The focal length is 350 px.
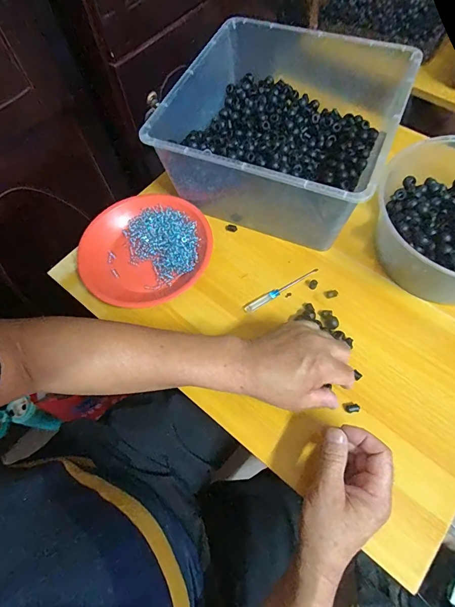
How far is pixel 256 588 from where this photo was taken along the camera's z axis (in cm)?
41.0

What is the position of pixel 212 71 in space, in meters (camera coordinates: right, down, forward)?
(-0.025, -0.382, 0.580)

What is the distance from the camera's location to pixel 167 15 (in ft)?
1.645

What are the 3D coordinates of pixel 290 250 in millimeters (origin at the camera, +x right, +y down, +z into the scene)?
(97, -82, 542)

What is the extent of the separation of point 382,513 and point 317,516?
0.059 m

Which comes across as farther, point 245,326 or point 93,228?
point 93,228

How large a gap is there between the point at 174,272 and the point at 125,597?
0.372m

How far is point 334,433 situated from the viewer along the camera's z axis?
0.361m

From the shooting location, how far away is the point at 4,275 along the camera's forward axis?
0.584 m

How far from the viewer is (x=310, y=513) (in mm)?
329

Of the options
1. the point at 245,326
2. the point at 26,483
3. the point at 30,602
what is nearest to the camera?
the point at 30,602

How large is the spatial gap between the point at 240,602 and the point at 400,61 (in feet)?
2.466

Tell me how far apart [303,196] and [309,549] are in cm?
38.1

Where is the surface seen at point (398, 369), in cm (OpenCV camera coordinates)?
(22.0, 8.4, 45.4)

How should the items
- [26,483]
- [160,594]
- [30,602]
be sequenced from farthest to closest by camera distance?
[160,594] > [26,483] > [30,602]

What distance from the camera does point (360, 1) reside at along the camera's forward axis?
0.790 meters

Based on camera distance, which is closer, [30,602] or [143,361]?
[30,602]

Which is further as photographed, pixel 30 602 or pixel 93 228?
pixel 93 228

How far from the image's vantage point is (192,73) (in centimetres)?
53.1

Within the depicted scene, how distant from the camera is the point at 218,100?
2.008ft

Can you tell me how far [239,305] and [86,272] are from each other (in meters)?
0.242

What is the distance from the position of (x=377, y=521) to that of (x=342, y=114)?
61.1cm

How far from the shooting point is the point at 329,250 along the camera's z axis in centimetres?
53.5
